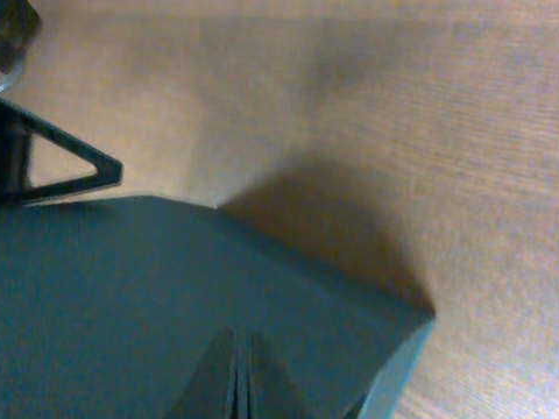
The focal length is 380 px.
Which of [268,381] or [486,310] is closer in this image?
[268,381]

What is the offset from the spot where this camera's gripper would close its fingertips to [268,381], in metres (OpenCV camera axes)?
(0.008, -0.005, -0.029)

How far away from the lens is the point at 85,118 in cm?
47.2

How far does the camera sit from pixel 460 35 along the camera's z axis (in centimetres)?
25.7

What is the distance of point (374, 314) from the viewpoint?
20.9 cm

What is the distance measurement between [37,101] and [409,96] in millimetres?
542

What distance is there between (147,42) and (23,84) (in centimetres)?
30.3

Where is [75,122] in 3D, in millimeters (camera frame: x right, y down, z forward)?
(-277, -118, 485)

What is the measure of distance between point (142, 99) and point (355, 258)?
29.7 centimetres

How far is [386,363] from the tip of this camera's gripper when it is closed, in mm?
104

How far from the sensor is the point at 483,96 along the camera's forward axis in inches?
9.76

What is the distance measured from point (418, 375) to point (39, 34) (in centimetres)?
68.0

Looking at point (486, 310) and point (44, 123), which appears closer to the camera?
point (44, 123)

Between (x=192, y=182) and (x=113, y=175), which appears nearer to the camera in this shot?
(x=113, y=175)

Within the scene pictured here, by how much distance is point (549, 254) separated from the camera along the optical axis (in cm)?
22.6

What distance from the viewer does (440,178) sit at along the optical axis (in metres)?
0.256

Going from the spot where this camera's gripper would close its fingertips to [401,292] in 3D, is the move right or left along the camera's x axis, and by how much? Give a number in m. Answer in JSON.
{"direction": "right", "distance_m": 0.091}

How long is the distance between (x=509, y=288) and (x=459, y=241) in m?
0.037

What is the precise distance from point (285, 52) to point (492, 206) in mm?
198

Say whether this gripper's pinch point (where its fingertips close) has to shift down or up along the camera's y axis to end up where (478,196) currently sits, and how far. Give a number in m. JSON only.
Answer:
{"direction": "up", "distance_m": 0.043}

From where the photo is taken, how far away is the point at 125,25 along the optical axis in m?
0.444

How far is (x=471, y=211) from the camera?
0.808 feet

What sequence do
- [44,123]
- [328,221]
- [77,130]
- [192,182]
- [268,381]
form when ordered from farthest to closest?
[77,130], [192,182], [328,221], [44,123], [268,381]

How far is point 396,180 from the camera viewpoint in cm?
27.0

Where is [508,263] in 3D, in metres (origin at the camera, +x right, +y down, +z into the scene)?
(0.133, 0.032, 0.235)

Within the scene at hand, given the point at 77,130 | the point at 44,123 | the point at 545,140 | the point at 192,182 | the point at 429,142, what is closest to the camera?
the point at 44,123

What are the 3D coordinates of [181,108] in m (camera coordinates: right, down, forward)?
(-0.103, -0.104, 0.383)
